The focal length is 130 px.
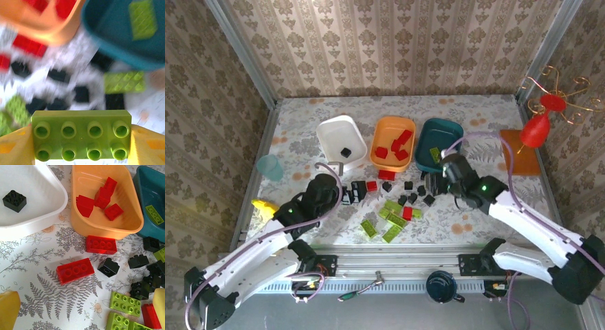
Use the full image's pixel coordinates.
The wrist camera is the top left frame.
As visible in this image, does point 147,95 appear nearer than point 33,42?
Yes

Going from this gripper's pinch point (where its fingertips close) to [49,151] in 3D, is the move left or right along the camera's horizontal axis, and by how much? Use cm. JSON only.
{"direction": "left", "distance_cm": 1.9}

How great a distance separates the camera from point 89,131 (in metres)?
0.08

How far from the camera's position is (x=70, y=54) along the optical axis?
26.4 centimetres

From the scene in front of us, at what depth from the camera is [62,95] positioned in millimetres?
249

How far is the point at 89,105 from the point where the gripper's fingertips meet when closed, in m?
0.14

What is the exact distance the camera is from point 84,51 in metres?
0.26

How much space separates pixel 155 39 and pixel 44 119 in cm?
24.2

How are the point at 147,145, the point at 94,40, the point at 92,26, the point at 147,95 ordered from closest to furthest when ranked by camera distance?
1. the point at 147,145
2. the point at 94,40
3. the point at 147,95
4. the point at 92,26

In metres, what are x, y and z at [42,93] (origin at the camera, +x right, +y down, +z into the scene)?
(-0.077, 0.021, 0.256)

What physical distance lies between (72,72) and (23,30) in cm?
11.0

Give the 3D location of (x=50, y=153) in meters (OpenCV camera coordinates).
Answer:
(-0.019, 0.043, 0.081)

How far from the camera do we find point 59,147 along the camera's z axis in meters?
0.08

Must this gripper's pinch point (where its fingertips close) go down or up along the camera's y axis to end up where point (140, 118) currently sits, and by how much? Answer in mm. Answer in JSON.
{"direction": "down", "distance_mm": 23}

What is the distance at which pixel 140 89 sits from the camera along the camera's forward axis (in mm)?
210

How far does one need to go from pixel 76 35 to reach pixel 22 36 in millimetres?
110

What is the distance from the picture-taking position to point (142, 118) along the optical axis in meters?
0.22

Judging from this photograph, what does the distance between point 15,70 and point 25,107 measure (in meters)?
0.07

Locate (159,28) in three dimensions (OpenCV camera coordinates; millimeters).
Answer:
(138, -99, 244)

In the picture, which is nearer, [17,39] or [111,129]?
[111,129]

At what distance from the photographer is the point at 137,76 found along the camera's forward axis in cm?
21.4

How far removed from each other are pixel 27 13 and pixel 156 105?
0.32 meters

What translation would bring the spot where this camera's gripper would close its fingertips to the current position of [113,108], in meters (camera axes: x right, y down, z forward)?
(0.049, 0.005, 0.116)

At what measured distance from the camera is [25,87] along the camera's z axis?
26.5cm

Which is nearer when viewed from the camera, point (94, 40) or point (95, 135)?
point (95, 135)

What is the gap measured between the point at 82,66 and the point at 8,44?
0.586 ft

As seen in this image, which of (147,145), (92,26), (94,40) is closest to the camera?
(147,145)
